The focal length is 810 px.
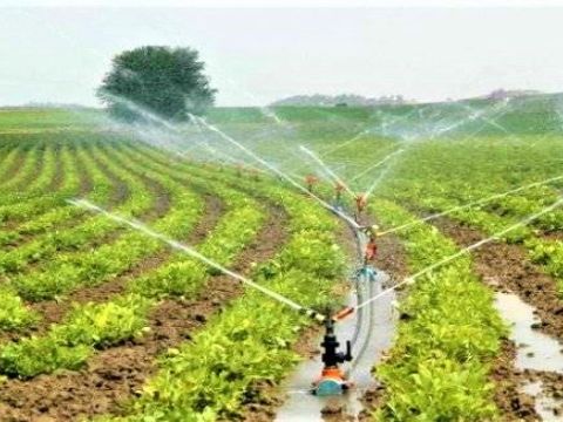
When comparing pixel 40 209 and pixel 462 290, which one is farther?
pixel 40 209

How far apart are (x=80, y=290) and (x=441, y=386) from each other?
891 centimetres

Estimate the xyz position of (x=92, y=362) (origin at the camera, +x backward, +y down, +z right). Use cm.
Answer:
(-1094, 204, -254)

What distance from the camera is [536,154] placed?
52.2 metres

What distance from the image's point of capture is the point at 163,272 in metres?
15.9

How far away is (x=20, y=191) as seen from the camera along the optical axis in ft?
122

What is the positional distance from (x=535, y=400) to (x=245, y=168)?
44.3m

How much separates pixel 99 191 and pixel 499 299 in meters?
26.5

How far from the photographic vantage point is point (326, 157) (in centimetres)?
6144

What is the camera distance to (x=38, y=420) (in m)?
9.07

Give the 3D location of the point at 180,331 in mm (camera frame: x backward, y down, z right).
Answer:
(-12695, 1874, -1581)

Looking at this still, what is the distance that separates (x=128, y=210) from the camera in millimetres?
29703

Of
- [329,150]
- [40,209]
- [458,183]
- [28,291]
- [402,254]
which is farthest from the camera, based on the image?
[329,150]

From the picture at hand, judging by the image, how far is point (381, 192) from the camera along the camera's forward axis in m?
34.6

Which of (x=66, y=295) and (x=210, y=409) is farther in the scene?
(x=66, y=295)

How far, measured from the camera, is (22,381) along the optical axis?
33.7 feet

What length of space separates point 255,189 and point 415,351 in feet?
86.3

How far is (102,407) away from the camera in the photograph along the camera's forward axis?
31.1 ft

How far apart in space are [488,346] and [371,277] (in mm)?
2918

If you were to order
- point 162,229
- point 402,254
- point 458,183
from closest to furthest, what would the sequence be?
point 402,254
point 162,229
point 458,183

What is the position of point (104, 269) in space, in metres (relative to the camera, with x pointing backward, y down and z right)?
(-17.42, 1.24, -3.78)

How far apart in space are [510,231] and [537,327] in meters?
8.17
